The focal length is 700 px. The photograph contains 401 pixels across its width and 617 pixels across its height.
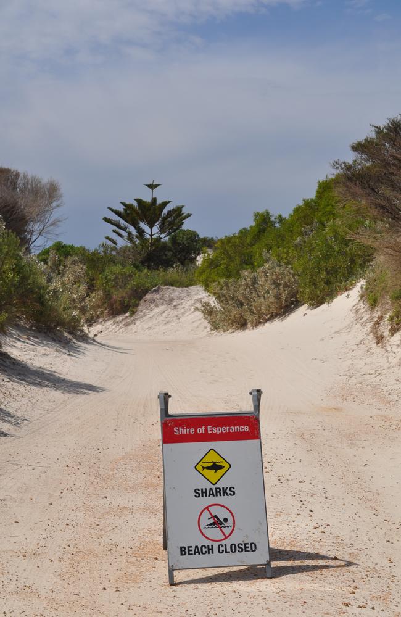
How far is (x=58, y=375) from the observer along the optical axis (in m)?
15.6

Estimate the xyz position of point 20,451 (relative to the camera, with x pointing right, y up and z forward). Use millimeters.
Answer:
(-2329, -1849, 9062)

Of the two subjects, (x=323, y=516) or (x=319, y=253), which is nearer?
(x=323, y=516)

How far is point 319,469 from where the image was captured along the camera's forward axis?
27.6 ft

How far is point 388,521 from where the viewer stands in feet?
20.9

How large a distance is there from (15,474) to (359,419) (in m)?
6.14

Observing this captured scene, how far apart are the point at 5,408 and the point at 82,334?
11116 millimetres

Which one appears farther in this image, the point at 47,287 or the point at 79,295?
the point at 79,295

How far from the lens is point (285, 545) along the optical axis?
18.7ft

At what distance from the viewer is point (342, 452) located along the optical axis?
9359 millimetres

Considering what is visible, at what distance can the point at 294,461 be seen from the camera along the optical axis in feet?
28.7

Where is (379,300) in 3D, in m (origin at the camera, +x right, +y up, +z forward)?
(4.74, 0.20, 18.50)

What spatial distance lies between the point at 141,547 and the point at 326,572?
63.1 inches

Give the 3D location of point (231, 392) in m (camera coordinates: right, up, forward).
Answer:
(0.64, -1.74, 14.59)

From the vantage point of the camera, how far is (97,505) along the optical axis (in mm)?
6922

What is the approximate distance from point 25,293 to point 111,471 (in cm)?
1118

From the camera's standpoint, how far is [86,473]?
26.8 ft

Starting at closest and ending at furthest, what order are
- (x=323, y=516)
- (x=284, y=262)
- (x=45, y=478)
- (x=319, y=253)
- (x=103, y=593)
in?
(x=103, y=593) → (x=323, y=516) → (x=45, y=478) → (x=319, y=253) → (x=284, y=262)

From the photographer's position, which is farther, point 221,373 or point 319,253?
point 319,253

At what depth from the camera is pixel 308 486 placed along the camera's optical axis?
761 cm

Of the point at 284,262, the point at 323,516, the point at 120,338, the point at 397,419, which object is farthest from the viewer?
the point at 120,338

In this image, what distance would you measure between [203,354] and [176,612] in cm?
1698

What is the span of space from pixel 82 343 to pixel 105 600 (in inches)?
665
